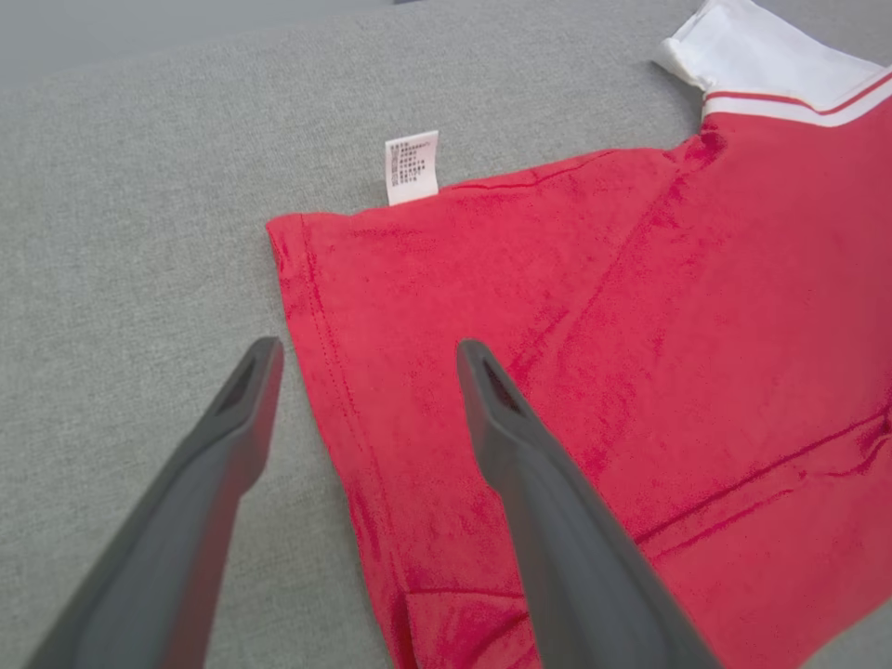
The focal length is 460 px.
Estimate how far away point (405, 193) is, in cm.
23.0
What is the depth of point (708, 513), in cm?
18.2
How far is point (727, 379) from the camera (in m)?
0.20
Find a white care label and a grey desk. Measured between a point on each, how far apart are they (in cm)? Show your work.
White care label: at (412, 168), depth ≈ 22.8 cm
Grey desk: at (23, 233), depth ≈ 22.3 cm
Difference in the image plane ≈ 19.8 cm
Depth difference = 22.8 - 22.3 = 0.5 cm
Distance = √(difference in the image plane² + depth difference²) = √(19.8² + 0.5²) = 19.8 cm
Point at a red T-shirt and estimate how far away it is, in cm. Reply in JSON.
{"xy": [627, 324], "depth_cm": 20.9}
